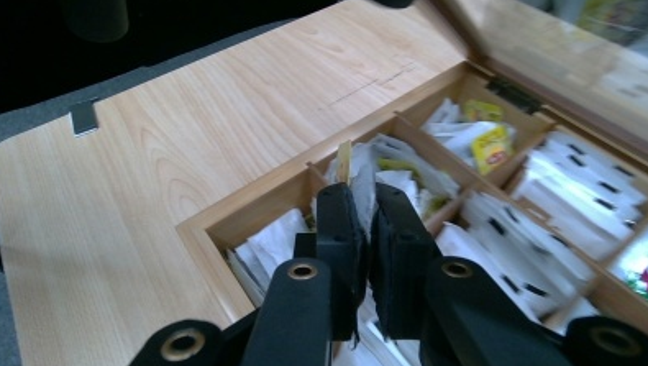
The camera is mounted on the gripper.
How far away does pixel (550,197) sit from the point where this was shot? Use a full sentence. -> In camera coordinates, pixel (550,197) has a depth of 19.3 cm.
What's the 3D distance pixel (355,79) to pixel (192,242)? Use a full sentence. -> The Euclidean distance from pixel (355,79) to pixel (192,242) measures 25.2 cm.
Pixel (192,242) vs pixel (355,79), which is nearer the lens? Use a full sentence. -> Weighing pixel (192,242) against pixel (355,79) for camera distance, the nearer is pixel (192,242).
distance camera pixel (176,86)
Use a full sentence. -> The distance from the camera to pixel (176,86) comes out to 37.3 cm.
